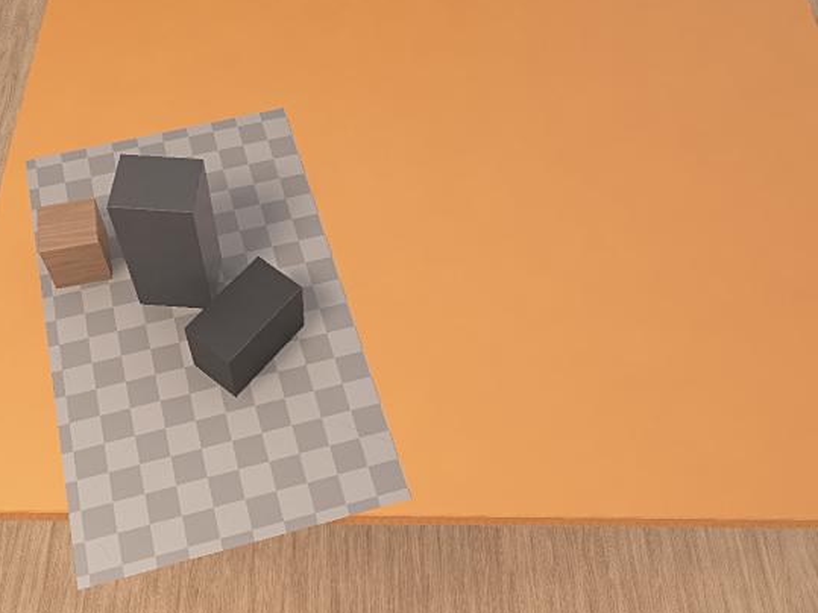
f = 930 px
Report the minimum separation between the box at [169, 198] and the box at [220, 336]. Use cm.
2.9
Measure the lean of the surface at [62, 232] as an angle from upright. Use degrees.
90
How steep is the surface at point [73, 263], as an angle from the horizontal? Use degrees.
90
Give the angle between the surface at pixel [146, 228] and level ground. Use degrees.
90
